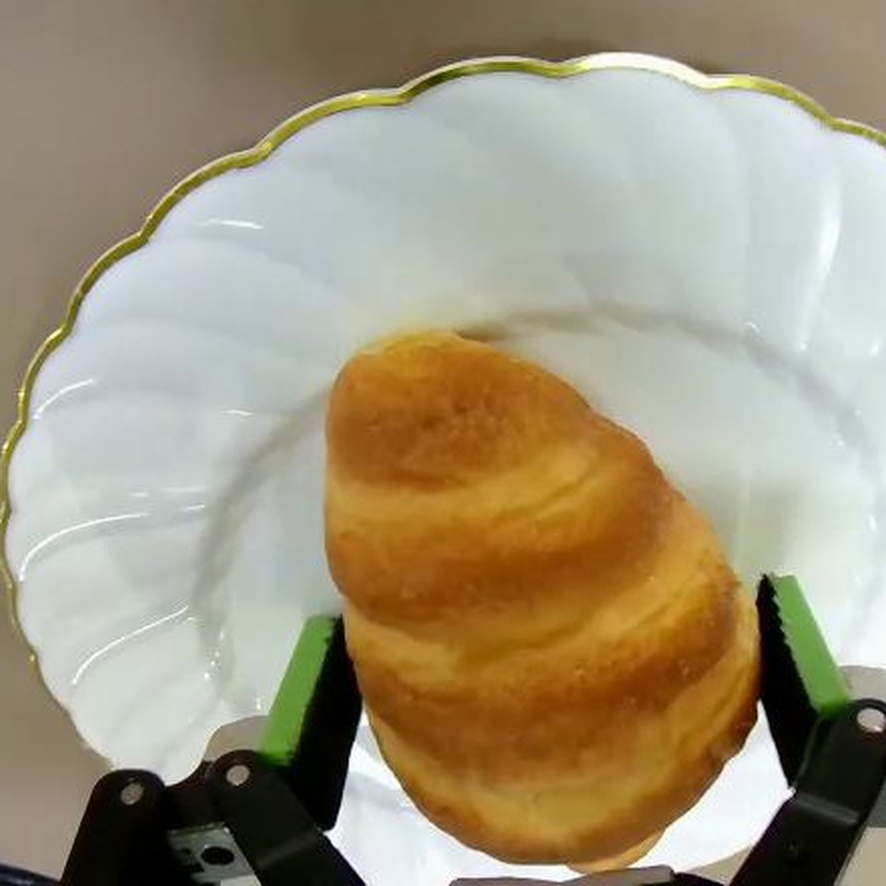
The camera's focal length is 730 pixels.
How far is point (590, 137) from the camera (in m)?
0.090
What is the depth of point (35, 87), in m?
0.089
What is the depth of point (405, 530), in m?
0.093
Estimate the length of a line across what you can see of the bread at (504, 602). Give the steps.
True size: about 6.1 cm
Endpoints: (348, 638), (725, 553)
Size in the image = sqrt((725 - 348)^2 + (638 - 553)^2) = 386 px
